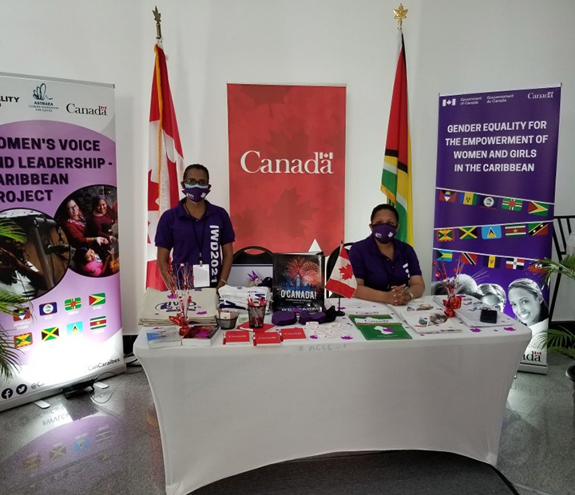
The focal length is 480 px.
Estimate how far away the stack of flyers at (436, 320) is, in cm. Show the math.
Endpoints: (406, 323), (459, 322)
Actual size ≈ 25.1 cm
Size in the image = √((459 − 406)² + (323 − 322)²) = 53 px
Depth = focal length × actual size ÷ size in the image = 480 × 25.1 ÷ 53 = 227.3 cm
